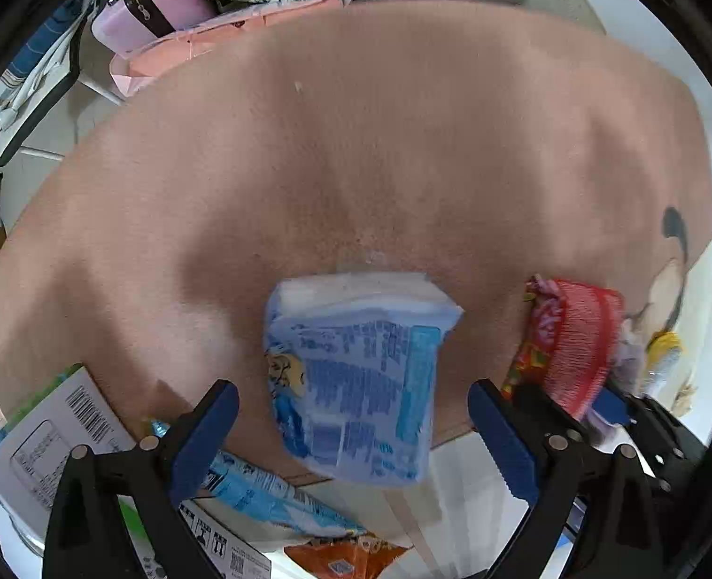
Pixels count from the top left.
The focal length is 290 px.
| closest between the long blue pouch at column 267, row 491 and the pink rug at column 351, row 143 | The pink rug |
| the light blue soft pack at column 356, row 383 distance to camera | 3.7 in |
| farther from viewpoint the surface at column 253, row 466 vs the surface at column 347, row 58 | The surface at column 253, row 466 |
